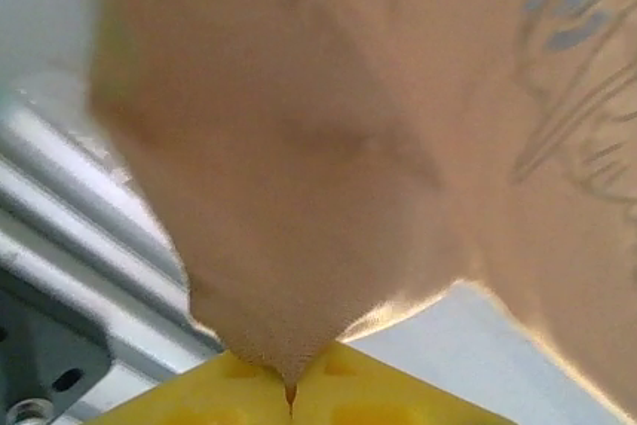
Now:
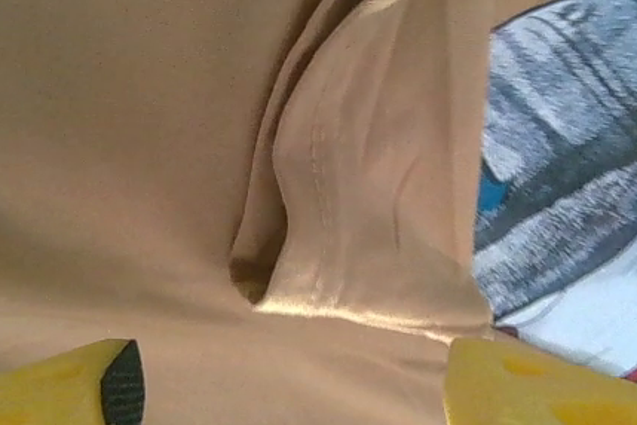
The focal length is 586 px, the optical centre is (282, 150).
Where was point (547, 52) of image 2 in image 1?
out of view
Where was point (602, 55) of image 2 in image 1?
out of view
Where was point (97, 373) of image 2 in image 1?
on the gripper
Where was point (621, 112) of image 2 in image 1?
out of view
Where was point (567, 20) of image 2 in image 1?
out of view
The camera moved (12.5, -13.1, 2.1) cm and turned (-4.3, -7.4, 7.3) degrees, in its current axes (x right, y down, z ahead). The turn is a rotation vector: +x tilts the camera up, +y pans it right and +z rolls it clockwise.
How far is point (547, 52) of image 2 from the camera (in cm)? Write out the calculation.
In image 1: out of view, so can't triangulate
Depth ≈ 13.2 cm
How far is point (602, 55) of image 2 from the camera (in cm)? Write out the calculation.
In image 1: out of view, so can't triangulate
Depth ≈ 13.6 cm
